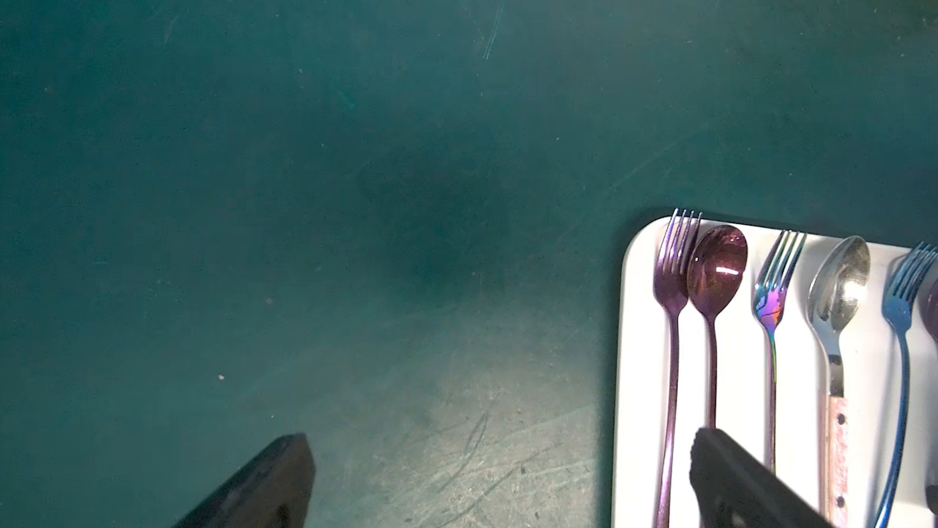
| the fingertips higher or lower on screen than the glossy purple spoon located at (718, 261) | lower |
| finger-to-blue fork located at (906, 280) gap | 34 cm |
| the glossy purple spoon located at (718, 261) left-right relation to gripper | right |
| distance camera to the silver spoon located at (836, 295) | 26 cm |
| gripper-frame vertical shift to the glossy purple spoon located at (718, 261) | 5 cm down |
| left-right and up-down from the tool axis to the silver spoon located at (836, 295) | 22 cm to the right / 8 cm down |
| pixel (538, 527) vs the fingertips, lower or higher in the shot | lower |
